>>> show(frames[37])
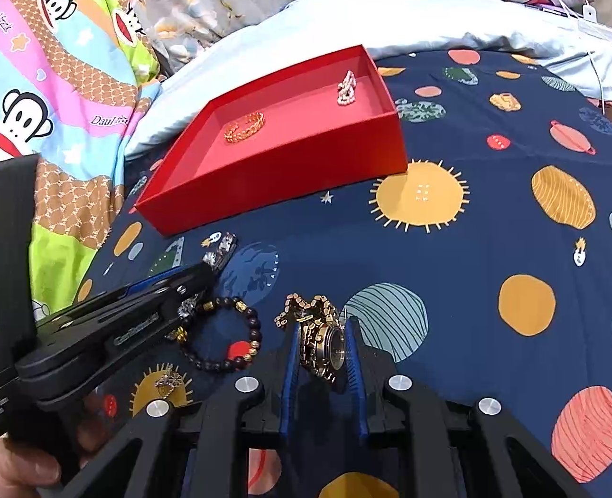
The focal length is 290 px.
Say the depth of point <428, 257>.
161 millimeters
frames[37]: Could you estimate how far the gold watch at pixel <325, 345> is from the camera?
113 millimeters
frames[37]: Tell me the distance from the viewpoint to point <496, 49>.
304 millimeters
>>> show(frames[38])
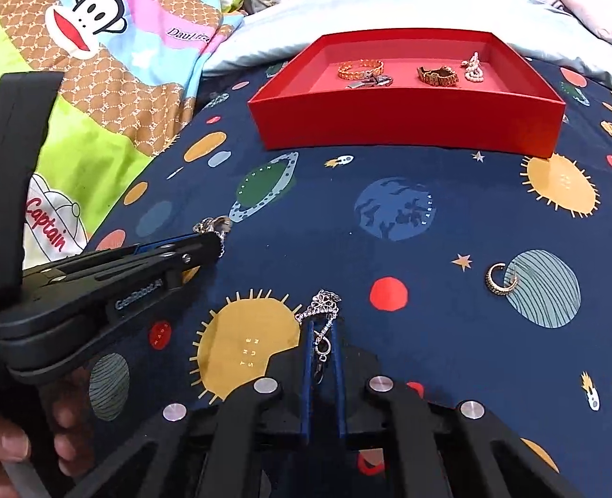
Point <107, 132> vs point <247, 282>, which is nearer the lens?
Point <247, 282>
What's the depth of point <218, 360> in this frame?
146 millimeters
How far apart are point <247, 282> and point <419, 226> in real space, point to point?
107 millimeters
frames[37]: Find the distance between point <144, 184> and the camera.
433 millimeters
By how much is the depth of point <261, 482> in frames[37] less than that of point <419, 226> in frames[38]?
47 millimeters
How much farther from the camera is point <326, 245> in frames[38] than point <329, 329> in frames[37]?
57 millimeters
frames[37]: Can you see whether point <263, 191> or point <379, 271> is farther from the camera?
Point <263, 191>
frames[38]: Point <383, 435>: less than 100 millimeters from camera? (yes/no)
Yes
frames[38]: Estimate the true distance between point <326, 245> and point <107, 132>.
414 millimeters
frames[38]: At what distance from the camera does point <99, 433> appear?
129 millimeters
